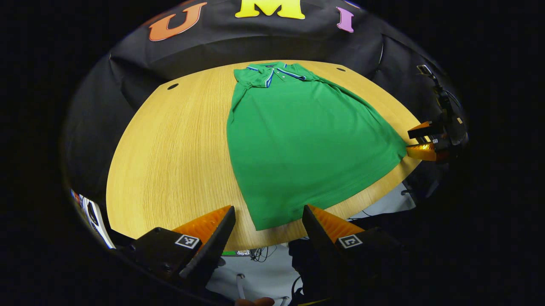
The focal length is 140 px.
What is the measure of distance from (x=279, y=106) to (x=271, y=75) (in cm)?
17.5

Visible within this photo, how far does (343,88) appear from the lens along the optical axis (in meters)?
0.295

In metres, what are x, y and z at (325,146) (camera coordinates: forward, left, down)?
(0.194, -0.081, -0.014)

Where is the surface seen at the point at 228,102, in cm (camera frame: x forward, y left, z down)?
(26.0, 9.3, -12.5)

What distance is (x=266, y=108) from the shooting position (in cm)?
24.2

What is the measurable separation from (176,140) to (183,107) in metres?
0.121

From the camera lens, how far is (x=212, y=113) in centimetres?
23.9

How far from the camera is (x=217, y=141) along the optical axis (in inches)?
7.80

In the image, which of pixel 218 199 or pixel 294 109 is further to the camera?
pixel 294 109

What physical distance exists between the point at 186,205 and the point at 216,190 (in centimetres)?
5.0

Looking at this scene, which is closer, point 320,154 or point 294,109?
point 320,154

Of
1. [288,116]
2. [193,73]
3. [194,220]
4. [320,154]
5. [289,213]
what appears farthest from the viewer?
[193,73]

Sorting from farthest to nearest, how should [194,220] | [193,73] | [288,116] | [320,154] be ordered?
[193,73]
[288,116]
[320,154]
[194,220]

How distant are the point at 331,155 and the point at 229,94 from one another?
26.3 cm

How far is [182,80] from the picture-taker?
393mm

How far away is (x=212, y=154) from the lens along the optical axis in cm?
18.3

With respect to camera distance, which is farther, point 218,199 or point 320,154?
point 320,154

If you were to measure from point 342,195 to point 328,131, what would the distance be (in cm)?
11.9

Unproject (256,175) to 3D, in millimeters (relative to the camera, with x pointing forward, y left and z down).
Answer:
(167, 18, 30)

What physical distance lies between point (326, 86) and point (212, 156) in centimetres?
34.2

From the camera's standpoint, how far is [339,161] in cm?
17.9

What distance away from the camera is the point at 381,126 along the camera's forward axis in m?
0.233

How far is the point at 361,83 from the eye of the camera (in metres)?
0.373
